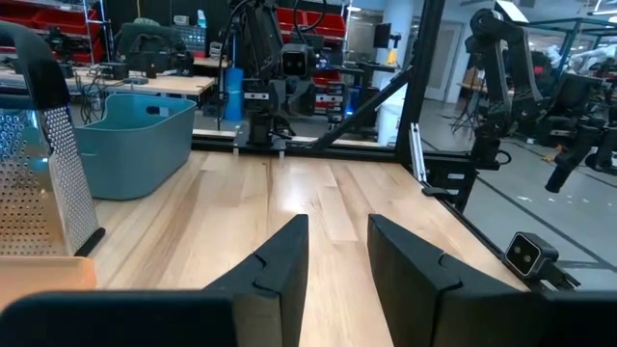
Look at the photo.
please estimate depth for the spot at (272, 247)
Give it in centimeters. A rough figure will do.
8 centimeters.

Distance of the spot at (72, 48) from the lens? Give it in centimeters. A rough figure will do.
244 centimeters.

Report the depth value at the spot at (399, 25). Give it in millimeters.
4615 millimeters.

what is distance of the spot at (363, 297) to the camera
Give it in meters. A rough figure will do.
0.35 meters.

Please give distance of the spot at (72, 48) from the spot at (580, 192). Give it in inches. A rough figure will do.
199 inches.

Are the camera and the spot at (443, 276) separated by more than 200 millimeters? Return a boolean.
False

